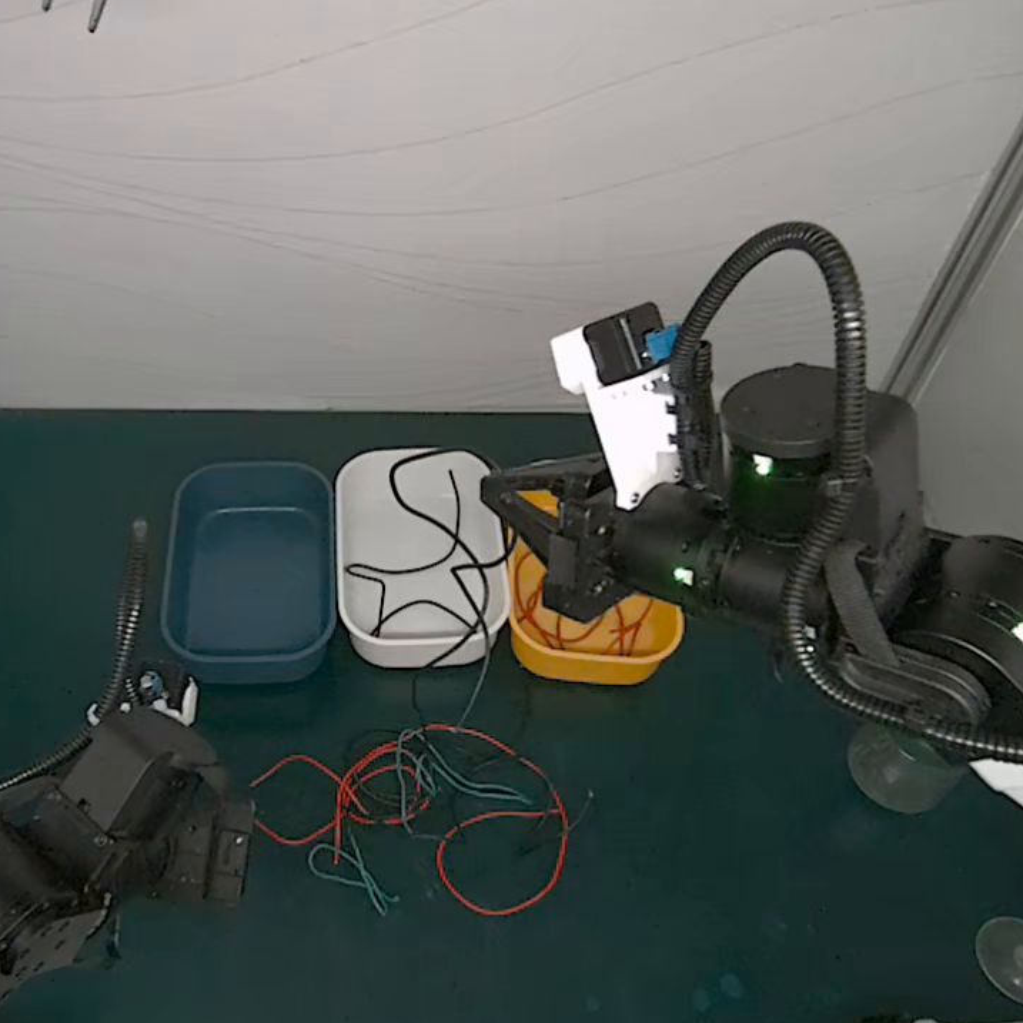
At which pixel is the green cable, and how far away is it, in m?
(410, 909), 0.868 m
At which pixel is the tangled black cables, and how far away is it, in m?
(334, 923), 0.862 m
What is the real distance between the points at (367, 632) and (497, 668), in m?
0.132
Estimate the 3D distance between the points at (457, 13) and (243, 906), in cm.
73.2
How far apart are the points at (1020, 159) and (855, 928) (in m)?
0.728
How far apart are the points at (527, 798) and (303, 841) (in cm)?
20.2
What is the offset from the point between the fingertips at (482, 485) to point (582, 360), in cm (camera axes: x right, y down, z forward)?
3.7, -5.9, -9.1
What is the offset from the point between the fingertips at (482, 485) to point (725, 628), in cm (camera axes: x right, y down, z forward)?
9.6, 6.7, -12.0
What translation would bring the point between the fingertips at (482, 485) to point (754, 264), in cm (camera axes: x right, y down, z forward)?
8.5, -8.3, -18.1
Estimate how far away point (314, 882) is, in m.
0.873
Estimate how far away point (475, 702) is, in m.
1.015
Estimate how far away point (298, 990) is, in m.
0.828
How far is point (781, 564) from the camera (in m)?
0.426
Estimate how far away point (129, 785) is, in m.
0.545
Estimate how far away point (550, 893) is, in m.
0.861
